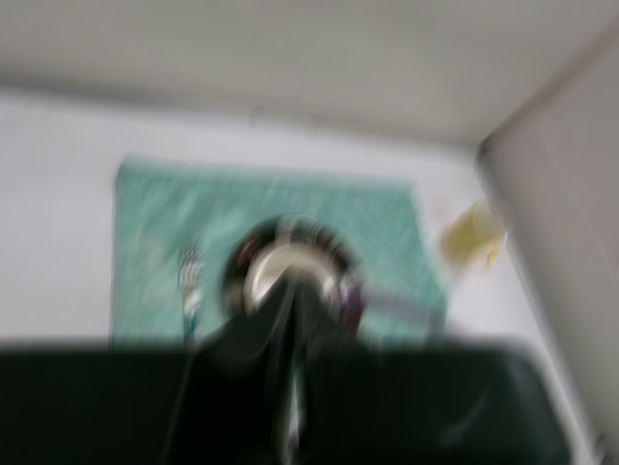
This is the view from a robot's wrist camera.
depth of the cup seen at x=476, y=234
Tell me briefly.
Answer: Estimated at 69.7 centimetres.
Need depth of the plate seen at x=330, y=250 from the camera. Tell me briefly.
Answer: Somewhere near 63.3 centimetres.
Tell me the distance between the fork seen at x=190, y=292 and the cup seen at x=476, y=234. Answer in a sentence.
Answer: The distance is about 51.0 centimetres.
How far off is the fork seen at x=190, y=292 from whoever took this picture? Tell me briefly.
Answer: Close to 52.8 centimetres.
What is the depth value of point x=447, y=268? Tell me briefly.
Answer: Close to 74.3 centimetres.
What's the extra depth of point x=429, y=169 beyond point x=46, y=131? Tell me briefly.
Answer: Around 30.4 centimetres, I think.
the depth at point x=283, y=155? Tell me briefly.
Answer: About 70.4 centimetres.
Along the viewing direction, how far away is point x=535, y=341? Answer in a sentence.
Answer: The depth is 75.5 centimetres.
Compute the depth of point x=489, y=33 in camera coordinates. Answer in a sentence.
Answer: The depth is 66.0 centimetres.
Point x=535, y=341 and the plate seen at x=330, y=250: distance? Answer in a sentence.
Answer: They're about 47.5 centimetres apart.
